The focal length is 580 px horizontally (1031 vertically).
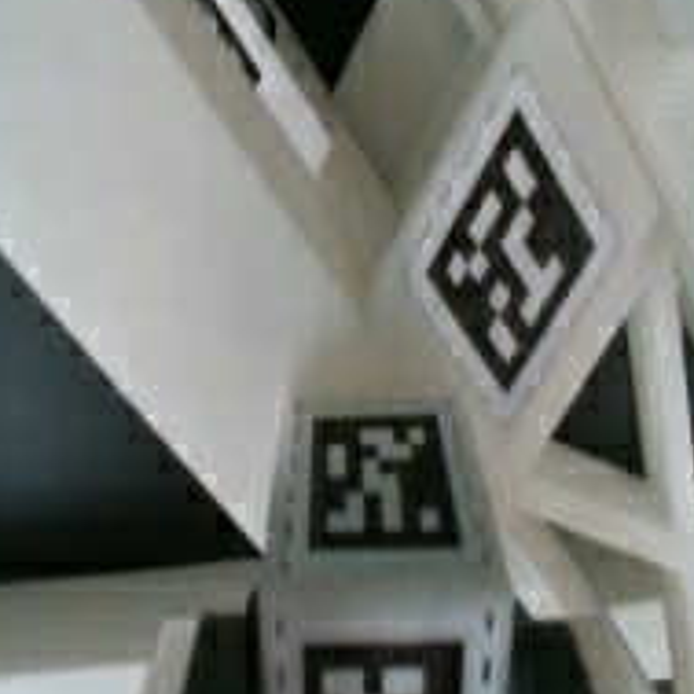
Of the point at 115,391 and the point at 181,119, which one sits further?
the point at 115,391

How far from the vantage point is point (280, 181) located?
96mm

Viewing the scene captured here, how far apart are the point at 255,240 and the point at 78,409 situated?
0.137 m

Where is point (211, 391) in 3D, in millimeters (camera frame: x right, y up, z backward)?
(-23, -4, -98)

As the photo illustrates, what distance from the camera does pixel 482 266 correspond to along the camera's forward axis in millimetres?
97

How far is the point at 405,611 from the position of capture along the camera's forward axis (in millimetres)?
68

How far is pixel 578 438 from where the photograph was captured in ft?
0.718

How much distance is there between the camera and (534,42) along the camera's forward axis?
0.294 feet

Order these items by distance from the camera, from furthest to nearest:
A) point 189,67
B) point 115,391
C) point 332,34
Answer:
point 115,391 → point 332,34 → point 189,67

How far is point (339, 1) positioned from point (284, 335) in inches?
3.96

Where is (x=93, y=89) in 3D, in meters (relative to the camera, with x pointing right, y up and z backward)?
(-0.037, 0.021, -0.085)

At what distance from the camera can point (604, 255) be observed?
9.9 cm

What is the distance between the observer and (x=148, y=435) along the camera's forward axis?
0.206 meters

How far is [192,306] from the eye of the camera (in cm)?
9.4

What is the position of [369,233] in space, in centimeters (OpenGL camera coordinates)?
(0.5, 1.4, -12.4)

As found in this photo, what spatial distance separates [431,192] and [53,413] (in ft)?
0.527

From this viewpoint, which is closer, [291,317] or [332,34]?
[291,317]

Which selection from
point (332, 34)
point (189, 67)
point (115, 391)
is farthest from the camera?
point (115, 391)

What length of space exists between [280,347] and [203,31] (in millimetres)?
33

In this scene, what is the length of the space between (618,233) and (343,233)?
48 mm

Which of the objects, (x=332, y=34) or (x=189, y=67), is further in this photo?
(x=332, y=34)

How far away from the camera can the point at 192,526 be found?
216 millimetres

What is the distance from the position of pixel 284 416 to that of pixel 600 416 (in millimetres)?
158
